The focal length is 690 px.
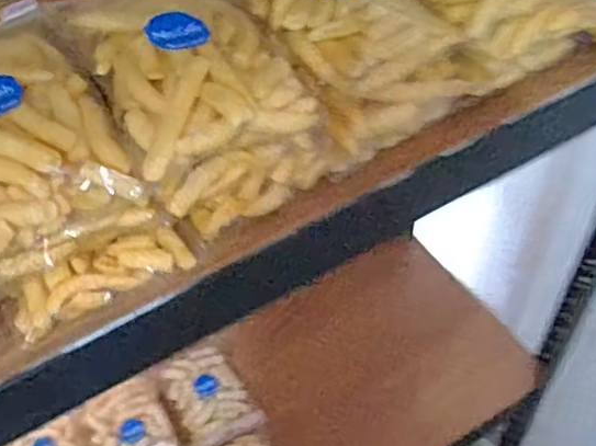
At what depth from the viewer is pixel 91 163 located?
0.292 m

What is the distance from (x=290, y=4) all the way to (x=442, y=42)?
3.07 inches

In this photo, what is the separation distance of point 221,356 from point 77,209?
0.611 meters

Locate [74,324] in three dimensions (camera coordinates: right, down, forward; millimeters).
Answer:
(-104, 47, 320)

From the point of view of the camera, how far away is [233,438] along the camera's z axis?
788 mm

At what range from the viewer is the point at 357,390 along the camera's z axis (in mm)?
860

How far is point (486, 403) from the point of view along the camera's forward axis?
80.8 centimetres

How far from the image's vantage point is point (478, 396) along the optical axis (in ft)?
2.669

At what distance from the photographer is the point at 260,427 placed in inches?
31.09

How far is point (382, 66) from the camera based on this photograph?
0.329 meters

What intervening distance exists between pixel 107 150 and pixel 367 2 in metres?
0.146

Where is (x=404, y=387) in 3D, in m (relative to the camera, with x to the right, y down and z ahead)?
(0.128, 0.199, 0.850)

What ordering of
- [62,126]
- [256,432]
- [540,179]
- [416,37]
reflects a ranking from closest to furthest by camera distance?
[62,126] < [416,37] < [256,432] < [540,179]

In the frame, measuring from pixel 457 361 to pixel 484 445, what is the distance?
0.436 m

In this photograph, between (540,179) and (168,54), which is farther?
(540,179)

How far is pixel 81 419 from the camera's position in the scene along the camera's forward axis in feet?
2.546

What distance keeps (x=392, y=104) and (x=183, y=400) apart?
1.906 feet

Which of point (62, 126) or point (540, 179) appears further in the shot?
point (540, 179)

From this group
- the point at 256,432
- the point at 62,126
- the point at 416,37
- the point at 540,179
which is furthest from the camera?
the point at 540,179

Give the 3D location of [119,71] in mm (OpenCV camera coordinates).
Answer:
(-83, -70, 319)

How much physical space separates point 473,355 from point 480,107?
51.4 cm

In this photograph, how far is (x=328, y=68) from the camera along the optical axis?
0.323 m
